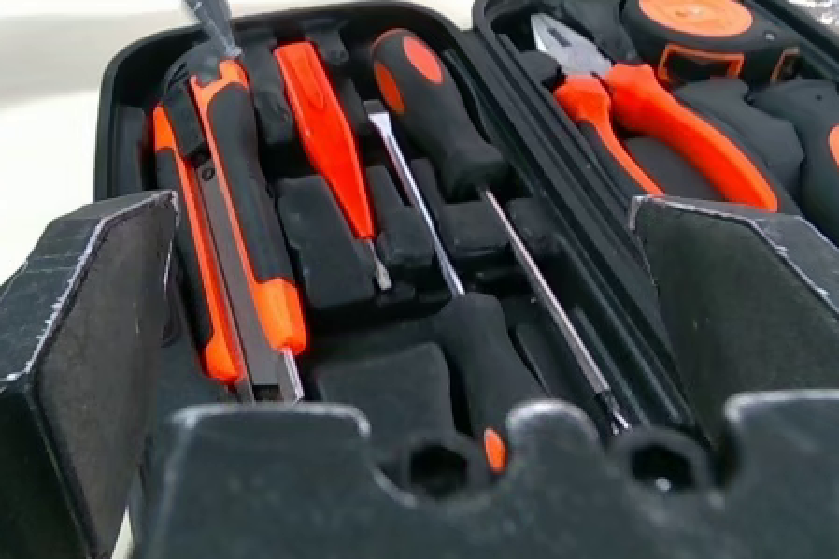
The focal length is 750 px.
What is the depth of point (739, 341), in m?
0.08
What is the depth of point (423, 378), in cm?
19.4
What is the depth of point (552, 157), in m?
0.25
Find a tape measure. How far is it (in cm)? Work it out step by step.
Location: (692, 30)
Endpoints: (628, 33), (795, 33)
Size in pixels = 795 - 628 = 167 px
True size ≈ 6.7 cm
Distance = focal length × true size / size in pixels = 750 × 6.7 / 167 = 30.1 cm
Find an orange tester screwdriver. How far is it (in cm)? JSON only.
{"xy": [326, 137], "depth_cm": 25.6}
